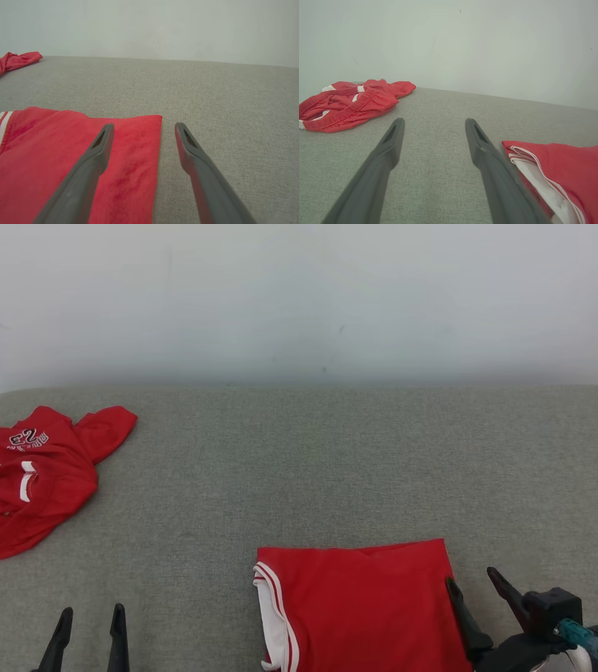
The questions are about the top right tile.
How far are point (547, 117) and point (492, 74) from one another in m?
0.325

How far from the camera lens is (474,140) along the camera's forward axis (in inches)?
3.51

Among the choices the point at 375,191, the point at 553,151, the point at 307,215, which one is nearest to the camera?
the point at 375,191

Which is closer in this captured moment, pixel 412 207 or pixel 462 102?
pixel 412 207

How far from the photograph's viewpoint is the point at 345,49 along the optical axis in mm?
585

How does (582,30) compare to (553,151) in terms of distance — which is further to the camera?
(582,30)

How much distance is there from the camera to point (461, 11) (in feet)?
1.873

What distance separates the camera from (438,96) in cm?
43.9

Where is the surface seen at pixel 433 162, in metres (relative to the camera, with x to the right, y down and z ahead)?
(-0.022, 0.079, 0.231)

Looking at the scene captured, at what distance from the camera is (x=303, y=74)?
61.0cm

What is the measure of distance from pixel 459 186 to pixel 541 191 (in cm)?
10.3

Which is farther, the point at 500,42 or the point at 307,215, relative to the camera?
the point at 500,42

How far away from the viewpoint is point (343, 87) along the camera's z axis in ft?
1.214

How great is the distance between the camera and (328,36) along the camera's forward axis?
21.91 inches

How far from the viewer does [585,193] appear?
20.0 cm

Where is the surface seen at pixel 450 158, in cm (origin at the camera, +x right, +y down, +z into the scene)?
(0.4, 7.5, 24.1)

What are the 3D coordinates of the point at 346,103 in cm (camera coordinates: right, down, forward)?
(-20.8, -1.8, 28.5)

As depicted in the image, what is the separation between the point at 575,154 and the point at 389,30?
2.190 ft

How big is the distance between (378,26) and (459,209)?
659 mm

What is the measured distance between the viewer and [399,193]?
18.4 cm

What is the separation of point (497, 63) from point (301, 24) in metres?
0.826

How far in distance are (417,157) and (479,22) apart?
1.879ft

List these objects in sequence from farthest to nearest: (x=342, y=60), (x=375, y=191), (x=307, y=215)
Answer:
(x=342, y=60)
(x=307, y=215)
(x=375, y=191)
